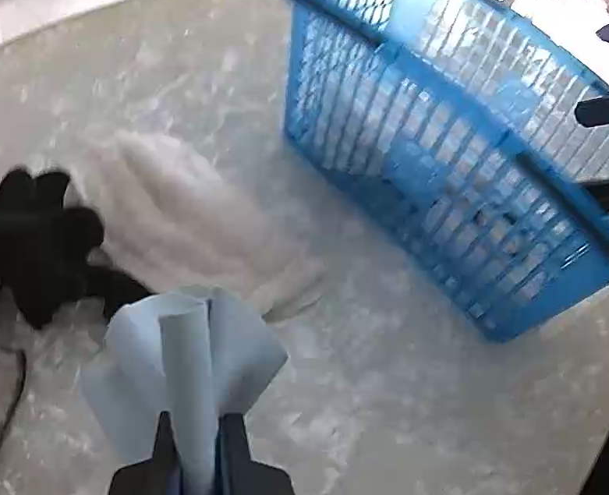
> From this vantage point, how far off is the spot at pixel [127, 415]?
approx. 0.113 metres
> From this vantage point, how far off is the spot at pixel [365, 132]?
approx. 0.279 metres
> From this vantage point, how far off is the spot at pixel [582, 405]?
approx. 0.282 metres
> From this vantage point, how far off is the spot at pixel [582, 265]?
approx. 0.204 metres
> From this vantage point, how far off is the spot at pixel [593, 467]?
approx. 0.257 metres
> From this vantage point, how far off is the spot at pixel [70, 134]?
approx. 0.305 metres
